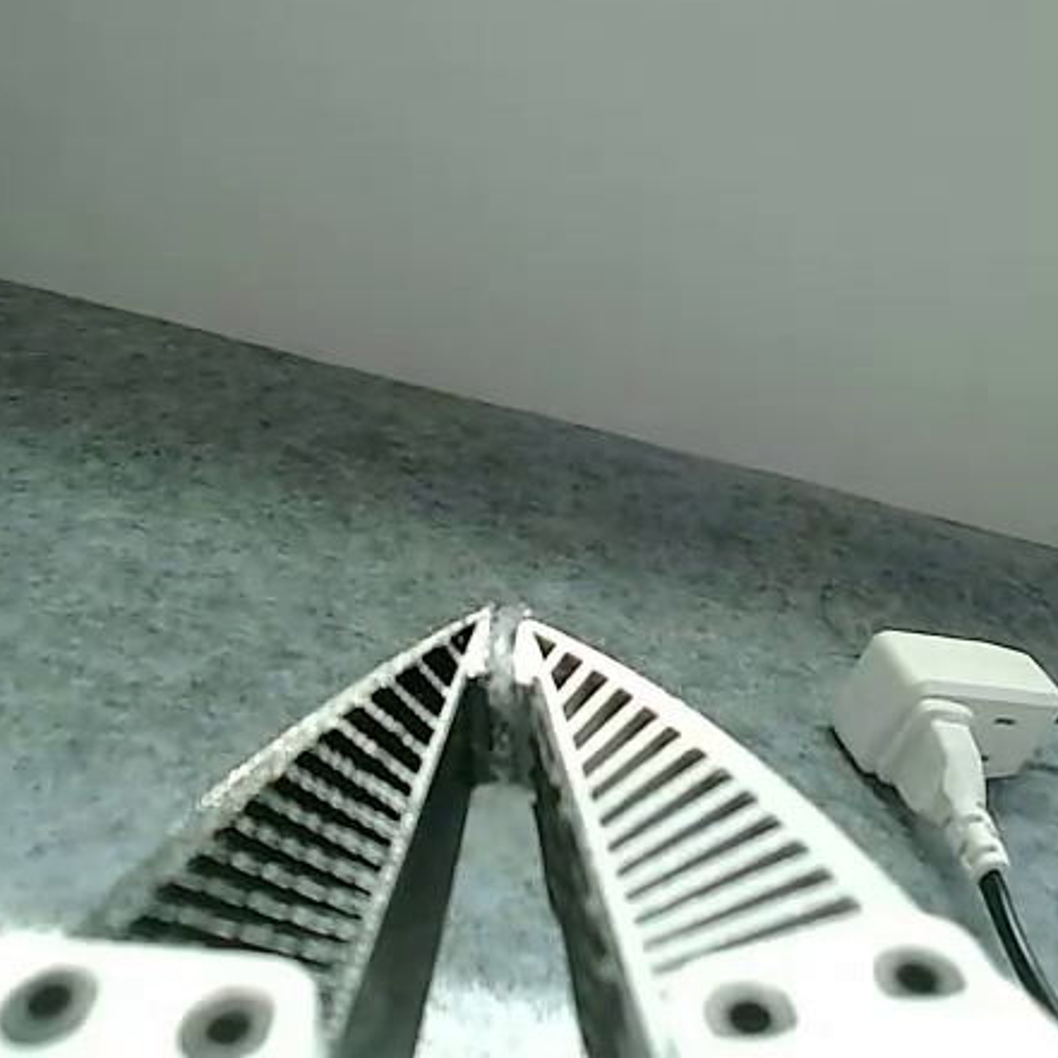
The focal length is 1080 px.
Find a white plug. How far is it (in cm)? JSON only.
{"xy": [936, 716], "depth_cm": 23.1}
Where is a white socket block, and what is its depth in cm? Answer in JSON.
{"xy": [1001, 684], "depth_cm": 24.4}
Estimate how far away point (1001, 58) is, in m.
0.34
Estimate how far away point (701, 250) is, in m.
0.35
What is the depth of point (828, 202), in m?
0.35
